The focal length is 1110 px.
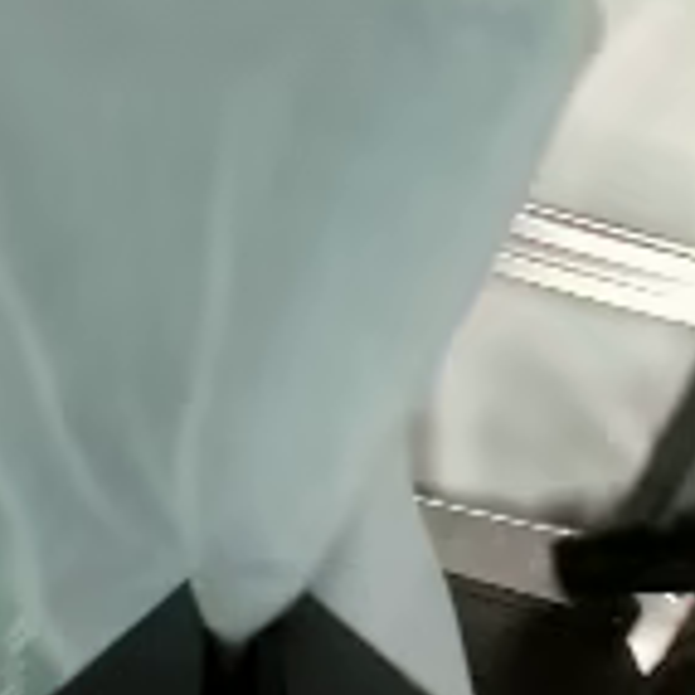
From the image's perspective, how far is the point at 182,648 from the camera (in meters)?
0.15

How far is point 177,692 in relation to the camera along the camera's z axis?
0.458ft

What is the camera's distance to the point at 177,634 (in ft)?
0.52

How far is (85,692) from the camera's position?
137 millimetres

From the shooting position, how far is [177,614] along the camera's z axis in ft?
0.55
